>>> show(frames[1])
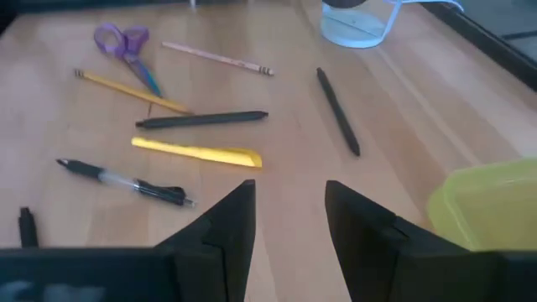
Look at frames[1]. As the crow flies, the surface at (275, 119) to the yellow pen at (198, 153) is 93 mm.
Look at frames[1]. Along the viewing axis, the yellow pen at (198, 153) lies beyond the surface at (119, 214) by 36 mm.
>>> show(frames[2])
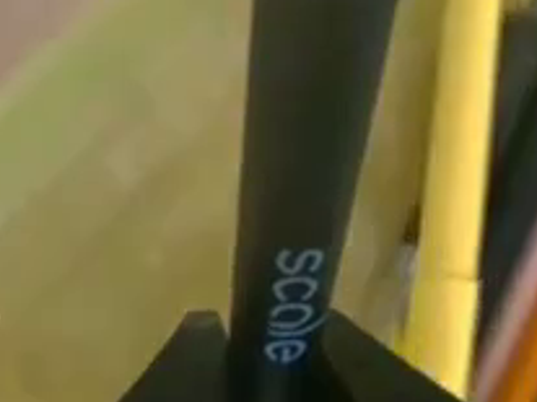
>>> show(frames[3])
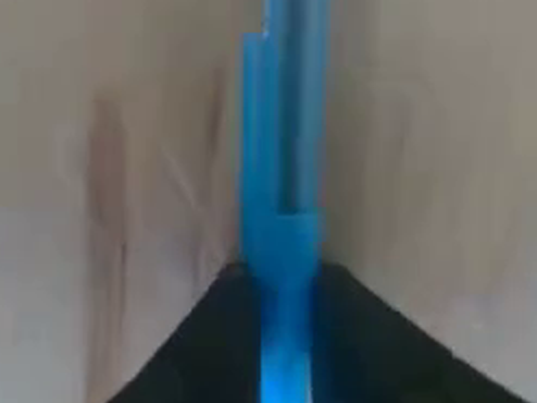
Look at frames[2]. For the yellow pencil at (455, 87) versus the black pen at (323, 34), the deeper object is the yellow pencil.
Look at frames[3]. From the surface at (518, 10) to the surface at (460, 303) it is 42 mm.
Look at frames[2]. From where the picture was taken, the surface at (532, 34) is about 165 mm away.
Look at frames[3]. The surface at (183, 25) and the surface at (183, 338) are 40 mm apart.
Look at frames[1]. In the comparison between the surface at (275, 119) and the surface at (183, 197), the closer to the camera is the surface at (183, 197).
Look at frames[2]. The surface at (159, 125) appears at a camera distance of 171 mm.
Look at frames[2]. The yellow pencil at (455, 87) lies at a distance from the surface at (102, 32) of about 73 mm.
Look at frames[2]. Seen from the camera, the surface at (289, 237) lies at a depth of 74 mm.
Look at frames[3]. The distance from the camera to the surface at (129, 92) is 93 mm.
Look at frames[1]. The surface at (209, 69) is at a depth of 365 mm.
